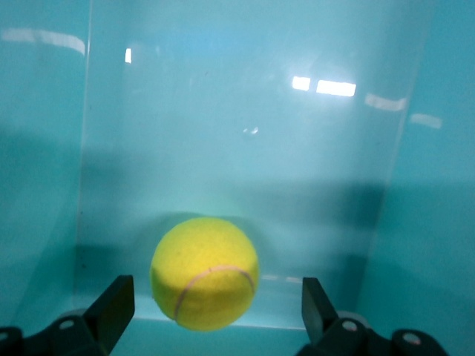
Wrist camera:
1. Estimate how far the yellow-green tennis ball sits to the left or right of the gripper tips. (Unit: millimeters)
8 millimeters to the left
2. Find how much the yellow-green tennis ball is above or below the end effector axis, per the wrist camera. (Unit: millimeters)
13 millimeters up
